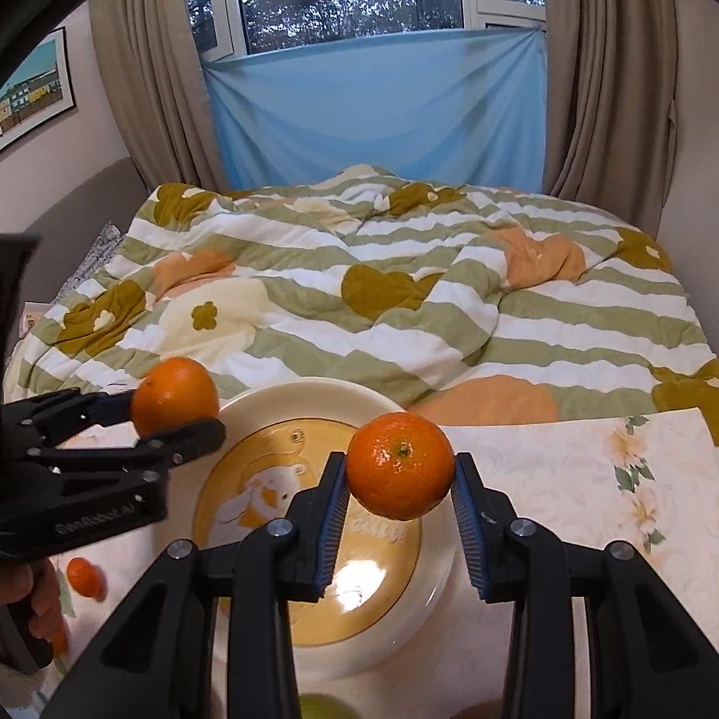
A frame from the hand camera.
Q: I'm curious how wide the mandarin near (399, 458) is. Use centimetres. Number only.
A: 3.6
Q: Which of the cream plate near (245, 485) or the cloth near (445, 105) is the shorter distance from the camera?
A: cream plate
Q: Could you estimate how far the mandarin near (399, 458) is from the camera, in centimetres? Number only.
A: 10.4
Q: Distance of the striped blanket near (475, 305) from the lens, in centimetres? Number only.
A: 54.3
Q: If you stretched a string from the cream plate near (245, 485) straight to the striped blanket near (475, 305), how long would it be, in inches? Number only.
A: 17.6
